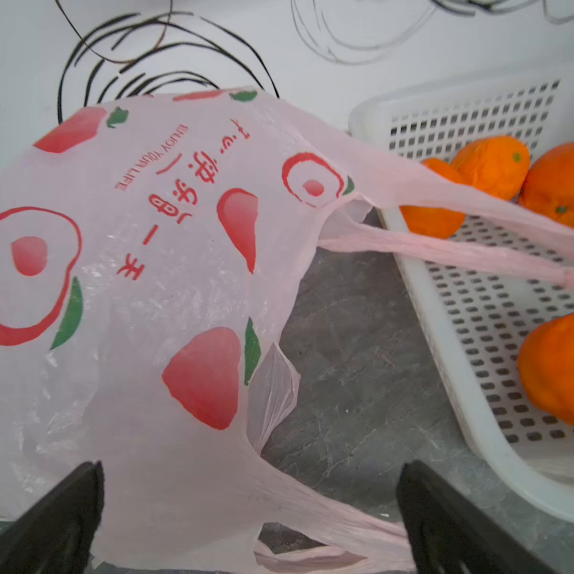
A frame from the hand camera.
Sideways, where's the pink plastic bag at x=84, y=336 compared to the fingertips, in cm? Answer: Left: 7.6 cm
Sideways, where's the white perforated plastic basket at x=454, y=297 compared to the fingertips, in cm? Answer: Right: 20.1 cm
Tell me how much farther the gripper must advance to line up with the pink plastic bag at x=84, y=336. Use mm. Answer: 61 mm
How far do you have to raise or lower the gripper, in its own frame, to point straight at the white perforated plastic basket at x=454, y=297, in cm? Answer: Down: 6.0 cm
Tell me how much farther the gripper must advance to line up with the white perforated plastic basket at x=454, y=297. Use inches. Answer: 8.4 in
